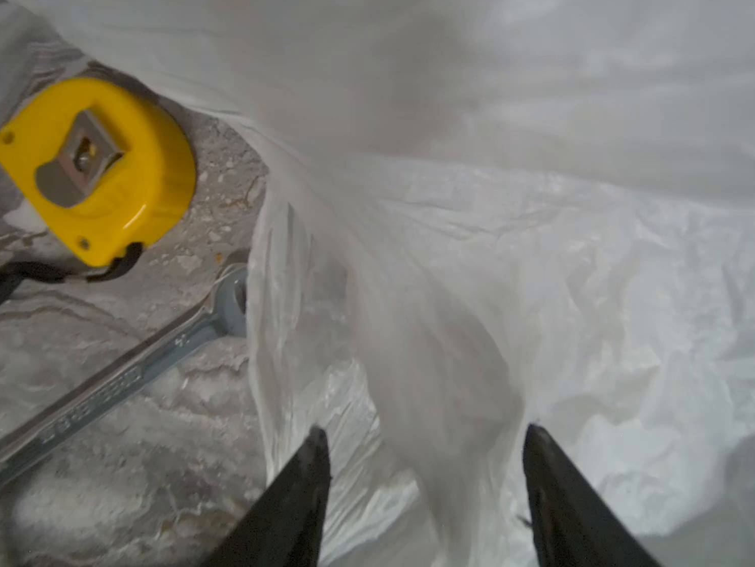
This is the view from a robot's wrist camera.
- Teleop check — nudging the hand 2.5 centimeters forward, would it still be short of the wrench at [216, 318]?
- Yes
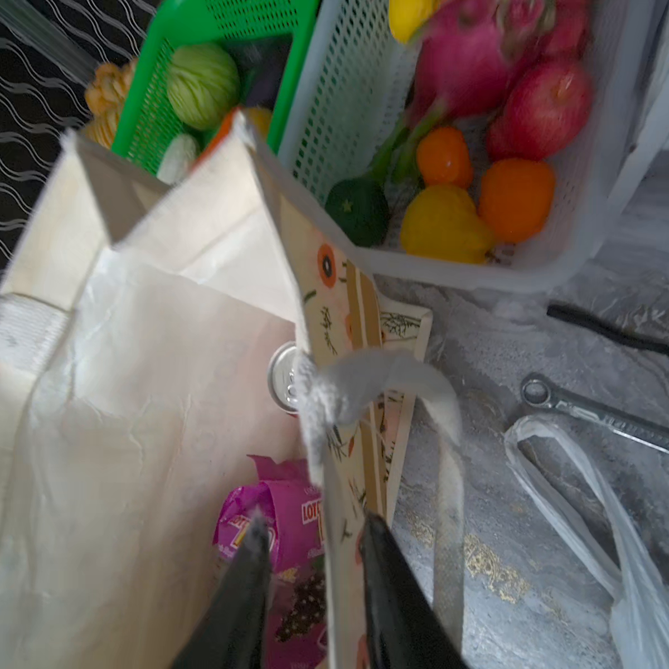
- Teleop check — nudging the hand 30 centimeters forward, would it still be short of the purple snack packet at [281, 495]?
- No
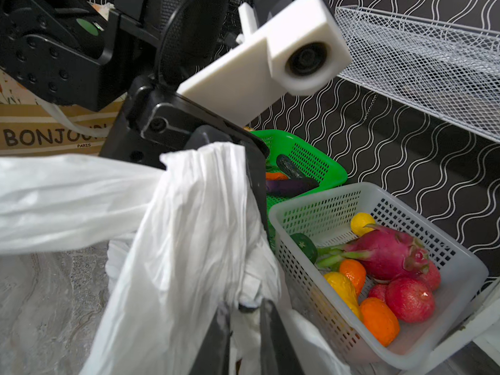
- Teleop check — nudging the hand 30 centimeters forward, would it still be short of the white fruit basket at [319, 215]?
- Yes
